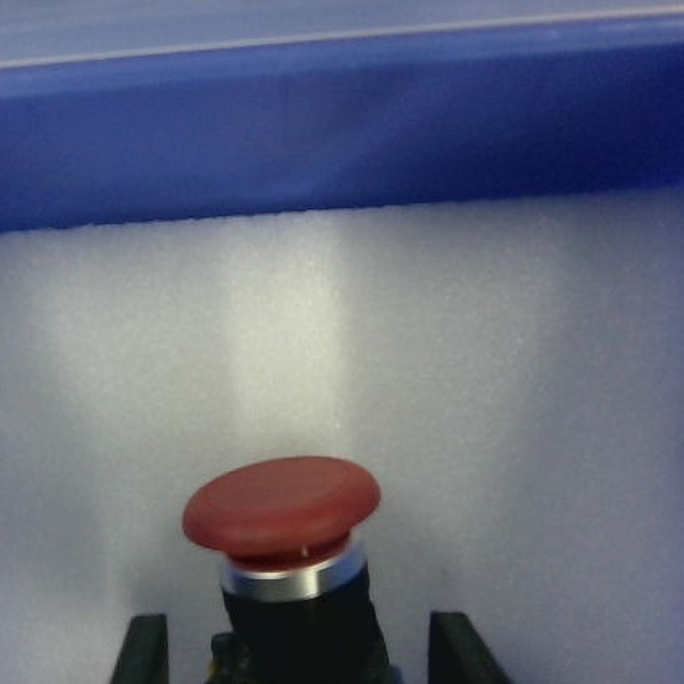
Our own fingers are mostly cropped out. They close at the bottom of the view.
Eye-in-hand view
Q: Shift the hand to face the red-capped button at column 283, row 510: how much over and up or down (cm)? Format: JSON Count right and down as positive.
A: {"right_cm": -0.4, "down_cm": -3.5}
Q: What's the distance from my viewpoint to the red-capped button at column 283, row 510 (cm)? Format: JSON
A: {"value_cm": 14.2}
